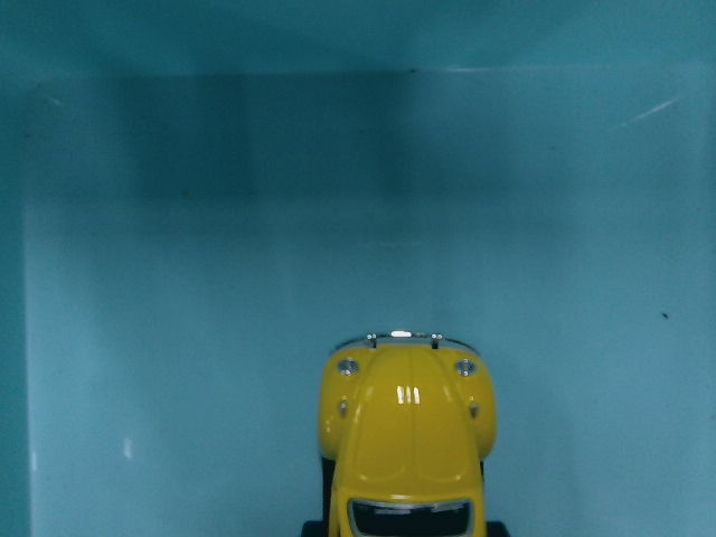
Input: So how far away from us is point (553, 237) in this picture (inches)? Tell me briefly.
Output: 6.2in from the camera.
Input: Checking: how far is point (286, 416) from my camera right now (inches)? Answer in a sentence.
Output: Point (286, 416) sits about 6.4in away.
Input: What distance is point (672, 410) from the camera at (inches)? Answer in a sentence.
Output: It's roughly 6.3in from the lens.
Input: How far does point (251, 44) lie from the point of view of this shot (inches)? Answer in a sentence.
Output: That's 6.0in.
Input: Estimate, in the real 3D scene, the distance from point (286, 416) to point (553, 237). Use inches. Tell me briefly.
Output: Just about 3.9in.
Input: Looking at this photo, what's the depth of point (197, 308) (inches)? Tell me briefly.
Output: 6.4in or so.
